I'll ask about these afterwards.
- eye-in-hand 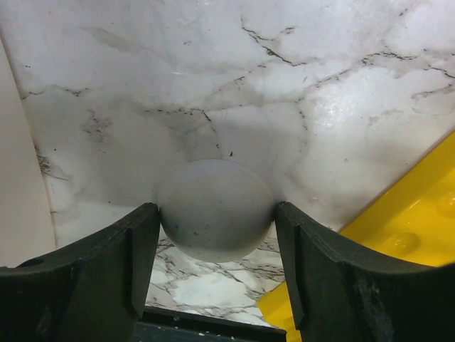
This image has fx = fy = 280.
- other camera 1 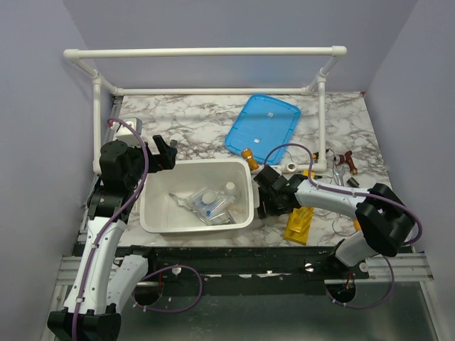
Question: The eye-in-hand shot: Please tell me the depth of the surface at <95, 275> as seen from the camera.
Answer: 7.6 cm

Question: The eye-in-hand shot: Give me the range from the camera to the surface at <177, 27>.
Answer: 10.8 cm

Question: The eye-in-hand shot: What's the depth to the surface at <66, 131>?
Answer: 13.6 cm

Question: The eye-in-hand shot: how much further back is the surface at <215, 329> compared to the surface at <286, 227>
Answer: 10.2 cm

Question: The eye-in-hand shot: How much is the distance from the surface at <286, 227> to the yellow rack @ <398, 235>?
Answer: 5.8 cm

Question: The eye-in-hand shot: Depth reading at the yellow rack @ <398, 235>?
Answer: 13.3 cm

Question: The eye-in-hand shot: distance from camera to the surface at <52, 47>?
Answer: 11.5 cm

